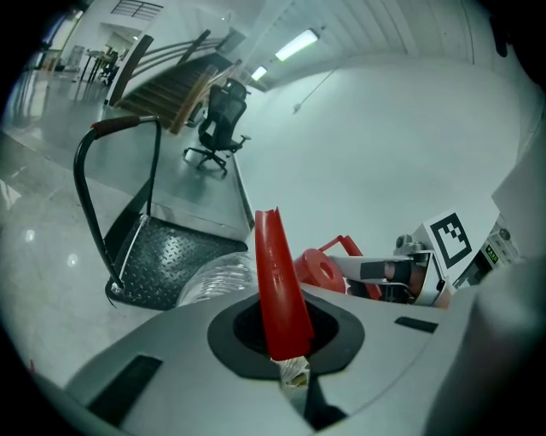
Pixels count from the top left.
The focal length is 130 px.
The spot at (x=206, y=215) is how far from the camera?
About 93.3 centimetres from the camera.

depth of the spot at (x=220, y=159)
The depth is 172.5 centimetres.

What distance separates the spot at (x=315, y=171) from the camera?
Close to 86.7 centimetres.

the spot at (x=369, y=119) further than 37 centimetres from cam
Yes.

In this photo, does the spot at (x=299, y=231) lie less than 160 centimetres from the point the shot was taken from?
Yes.

